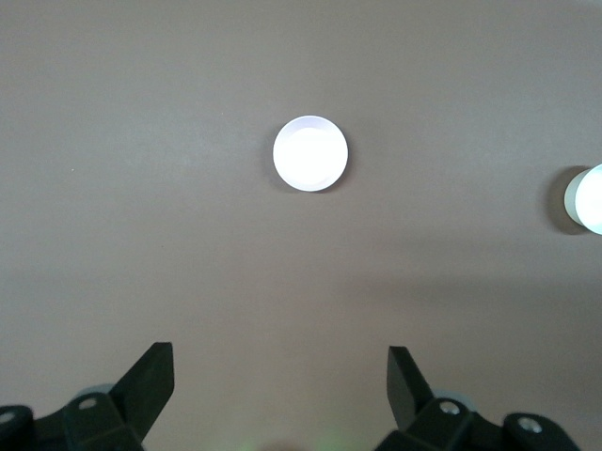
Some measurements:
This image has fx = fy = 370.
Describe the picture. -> Two round white objects sit on a plain greyish surface, one near the middle and one cut off at the right edge, with black gripper fingers at the bottom.
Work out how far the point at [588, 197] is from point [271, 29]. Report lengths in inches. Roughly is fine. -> 23 inches
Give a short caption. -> Gripper facing round white objects
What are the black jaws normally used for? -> Gripping objects
